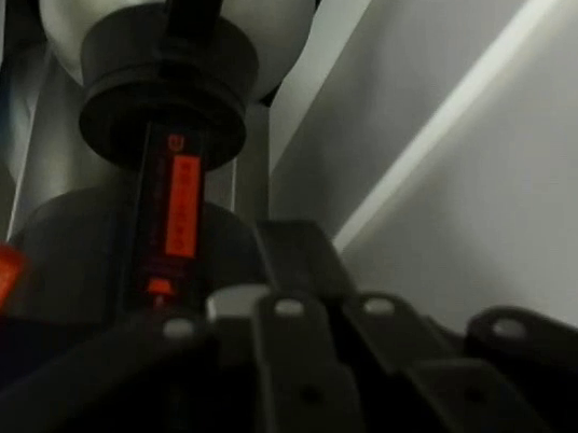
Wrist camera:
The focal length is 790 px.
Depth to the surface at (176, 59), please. Maybe 39.2 centimetres.
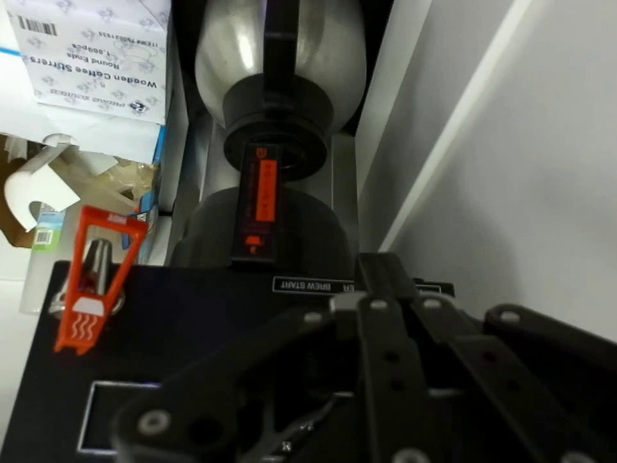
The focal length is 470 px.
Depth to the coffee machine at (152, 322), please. Maybe 23.2 centimetres.
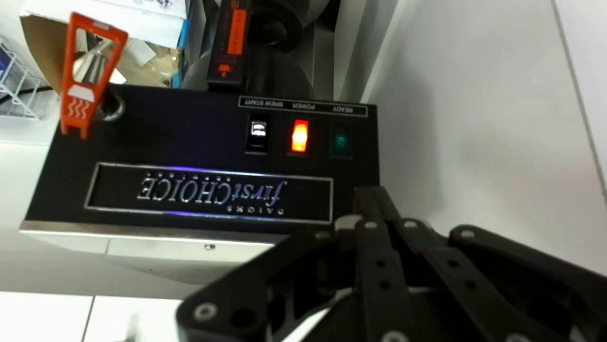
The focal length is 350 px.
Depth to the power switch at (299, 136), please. Maybe 23.9 centimetres.
